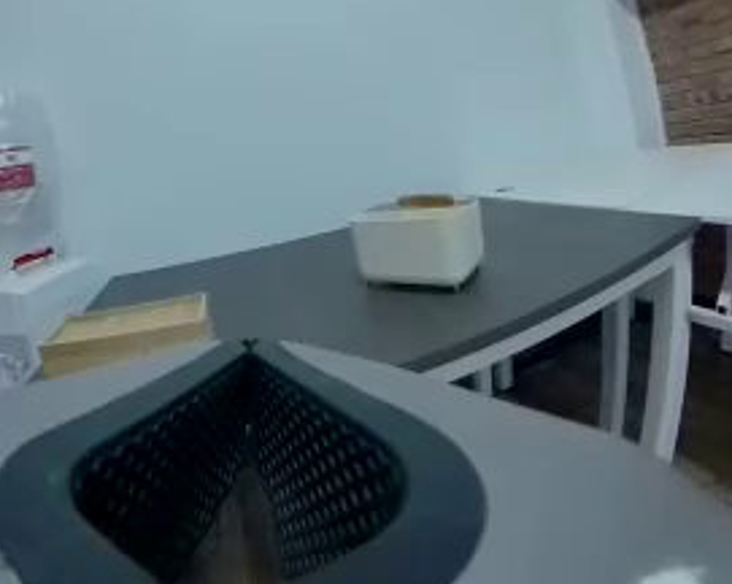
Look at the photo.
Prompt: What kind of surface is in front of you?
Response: A dark grey tabletop with white legs

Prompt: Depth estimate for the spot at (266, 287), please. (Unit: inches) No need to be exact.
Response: 32

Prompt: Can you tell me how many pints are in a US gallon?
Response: 8 pints

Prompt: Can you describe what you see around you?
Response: A dark grey table with white legs stands against a pale wall, with a white boxy object on small feet and a light wooden box. On the left is a clear container with a red and white label, and there is some brickwork at the upper right. Part of a gripper with dark mesh-like fingers fills the bottom of the view.

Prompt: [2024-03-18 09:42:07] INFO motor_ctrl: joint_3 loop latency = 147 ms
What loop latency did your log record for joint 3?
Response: The log recorded a loop latency of 147 ms for joint 3.

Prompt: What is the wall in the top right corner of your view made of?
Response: It looks like brown brick.

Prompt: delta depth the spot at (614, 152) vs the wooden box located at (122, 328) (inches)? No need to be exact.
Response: 37

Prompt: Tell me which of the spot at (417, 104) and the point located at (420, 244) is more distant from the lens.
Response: spot at (417, 104)

